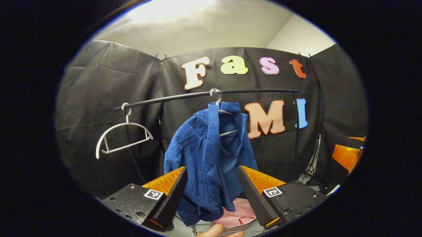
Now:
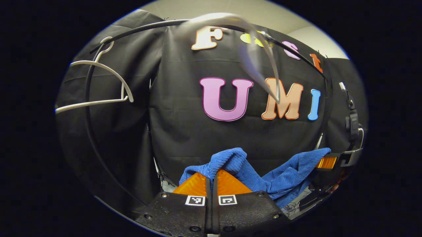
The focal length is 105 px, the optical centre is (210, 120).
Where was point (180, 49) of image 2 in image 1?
[176, 88]
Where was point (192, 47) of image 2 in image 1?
[185, 87]
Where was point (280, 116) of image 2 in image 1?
[265, 133]
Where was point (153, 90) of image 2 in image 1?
[162, 126]
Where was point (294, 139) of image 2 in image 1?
[285, 148]
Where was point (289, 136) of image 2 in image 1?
[279, 147]
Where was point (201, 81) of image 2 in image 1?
hidden
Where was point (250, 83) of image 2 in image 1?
hidden
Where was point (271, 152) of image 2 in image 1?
[265, 163]
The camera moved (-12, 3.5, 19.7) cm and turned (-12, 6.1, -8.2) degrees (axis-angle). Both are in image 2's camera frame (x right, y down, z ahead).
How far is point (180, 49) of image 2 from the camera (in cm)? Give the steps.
Match in image 1: (176, 88)
Lens distortion: too large to triangulate
Depth by eye ≈ 51.5 cm
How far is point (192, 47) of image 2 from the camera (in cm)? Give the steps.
Match in image 1: (185, 87)
Lens distortion: too large to triangulate
Depth by eye ≈ 50.6 cm
